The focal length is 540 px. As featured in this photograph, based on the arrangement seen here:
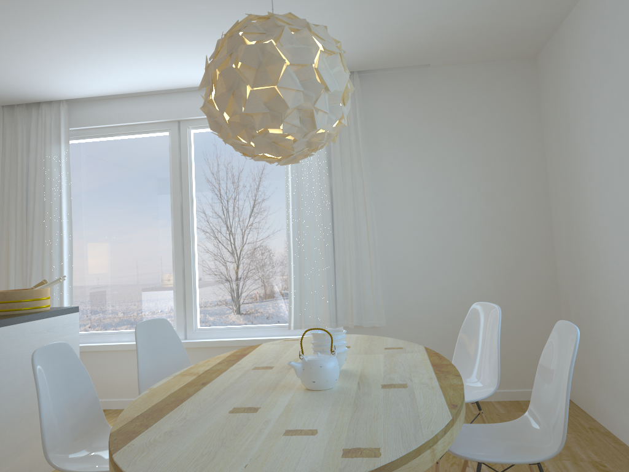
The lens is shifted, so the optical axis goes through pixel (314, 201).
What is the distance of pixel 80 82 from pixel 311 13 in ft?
7.08

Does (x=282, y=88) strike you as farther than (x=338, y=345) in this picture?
No

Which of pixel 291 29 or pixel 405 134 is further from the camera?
pixel 405 134

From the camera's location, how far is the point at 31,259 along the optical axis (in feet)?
15.5

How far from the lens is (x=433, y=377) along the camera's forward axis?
2.01 m

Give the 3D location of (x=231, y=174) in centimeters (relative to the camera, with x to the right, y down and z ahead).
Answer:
(-73, -24, 477)

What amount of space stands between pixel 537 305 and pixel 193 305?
2819 millimetres

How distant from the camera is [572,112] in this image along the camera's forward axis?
368 centimetres

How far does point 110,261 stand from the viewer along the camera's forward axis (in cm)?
484

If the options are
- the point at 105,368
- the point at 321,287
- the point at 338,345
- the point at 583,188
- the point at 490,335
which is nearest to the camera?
the point at 338,345

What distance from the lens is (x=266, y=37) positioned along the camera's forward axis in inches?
80.2

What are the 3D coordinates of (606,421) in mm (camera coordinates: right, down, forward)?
(1858, 1400, 3458)

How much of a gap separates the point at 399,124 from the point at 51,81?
2840 mm

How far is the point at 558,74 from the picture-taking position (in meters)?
3.93

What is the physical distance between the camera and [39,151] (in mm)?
4850

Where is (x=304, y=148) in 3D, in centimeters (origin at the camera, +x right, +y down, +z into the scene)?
(-4, -22, 221)

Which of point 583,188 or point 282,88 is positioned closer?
point 282,88

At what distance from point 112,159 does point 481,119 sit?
3.25 metres

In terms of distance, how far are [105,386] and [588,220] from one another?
401 cm

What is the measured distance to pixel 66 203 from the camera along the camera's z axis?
4.81 m

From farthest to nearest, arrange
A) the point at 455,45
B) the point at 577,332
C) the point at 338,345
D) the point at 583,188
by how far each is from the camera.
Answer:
the point at 455,45, the point at 583,188, the point at 338,345, the point at 577,332

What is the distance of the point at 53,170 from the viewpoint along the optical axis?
4.82 meters

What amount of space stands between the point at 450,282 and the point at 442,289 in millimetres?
84
